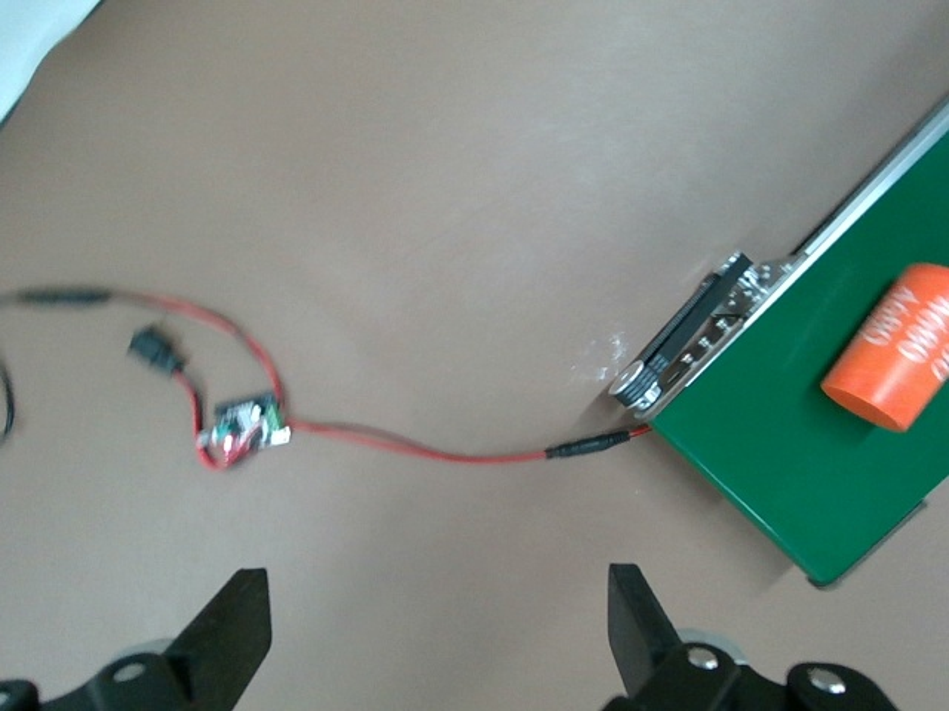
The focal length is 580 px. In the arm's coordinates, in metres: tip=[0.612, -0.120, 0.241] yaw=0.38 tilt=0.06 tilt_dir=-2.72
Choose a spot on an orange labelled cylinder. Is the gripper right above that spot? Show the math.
Orange labelled cylinder: pixel (891, 369)
Going straight down, the gripper lands at: (485, 416)
Offset right in the image: about 0.223 m
Offset up in the image: about 0.040 m
Image right, in the arm's axes = (cos(yaw), sin(yaw)) = (cos(0.38), sin(0.38)) = (0.929, 0.371)
Image up, in the arm's axes = (-sin(yaw), cos(yaw)) = (-0.371, 0.929)
Move = offset right * image right + offset up * image up = 0.223 * (0.929, 0.371) + 0.040 * (-0.371, 0.929) = (0.192, 0.120) m
New position = tip + move = (0.612, -0.120) + (0.192, 0.120) = (0.804, 0.000) m
Length of the move = sqrt(0.192^2 + 0.120^2) = 0.226 m
Lined up (within 0.02 m)? 0.226 >= 0.02, so no
